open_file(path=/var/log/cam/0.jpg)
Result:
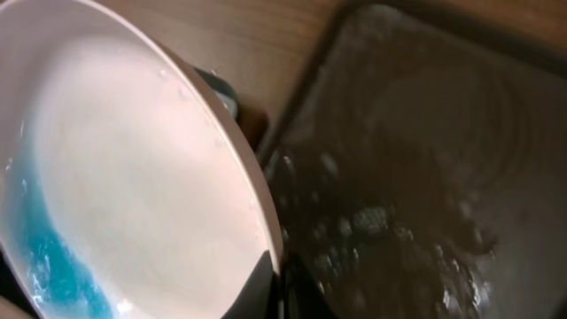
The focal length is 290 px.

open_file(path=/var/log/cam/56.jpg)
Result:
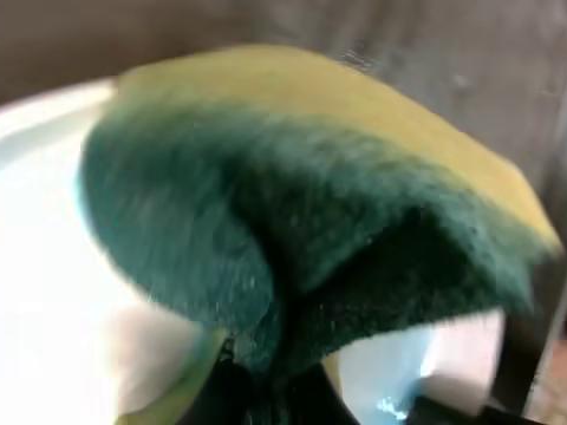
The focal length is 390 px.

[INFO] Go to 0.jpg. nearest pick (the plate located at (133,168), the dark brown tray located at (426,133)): The plate.
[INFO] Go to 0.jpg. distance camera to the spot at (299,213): 27.0cm.
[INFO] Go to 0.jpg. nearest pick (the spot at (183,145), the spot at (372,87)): The spot at (183,145).
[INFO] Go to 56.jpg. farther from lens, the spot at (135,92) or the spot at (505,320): The spot at (505,320).
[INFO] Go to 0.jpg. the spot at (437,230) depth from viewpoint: 25.4cm.
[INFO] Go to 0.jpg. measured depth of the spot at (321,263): 26.5cm.
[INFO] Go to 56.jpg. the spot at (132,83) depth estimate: 7.6cm.
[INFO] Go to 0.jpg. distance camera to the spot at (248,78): 28.4cm.
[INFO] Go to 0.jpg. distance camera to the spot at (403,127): 26.3cm.
